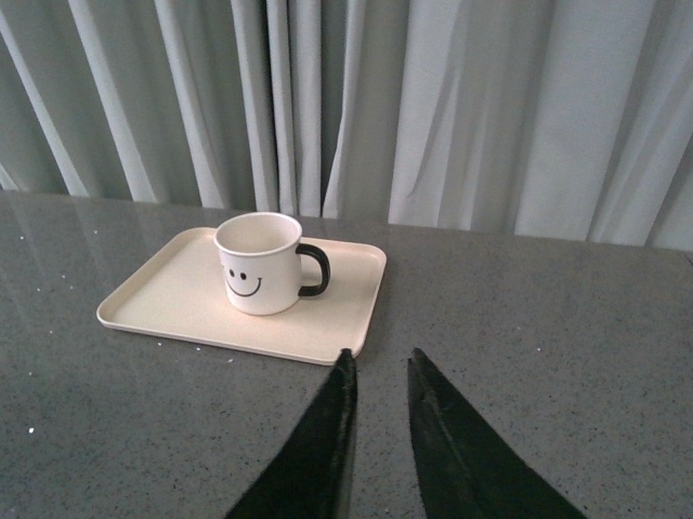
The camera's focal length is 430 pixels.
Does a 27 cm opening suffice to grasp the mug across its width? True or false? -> True
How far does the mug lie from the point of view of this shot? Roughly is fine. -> About 44 cm
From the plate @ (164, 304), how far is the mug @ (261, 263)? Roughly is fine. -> About 16 cm
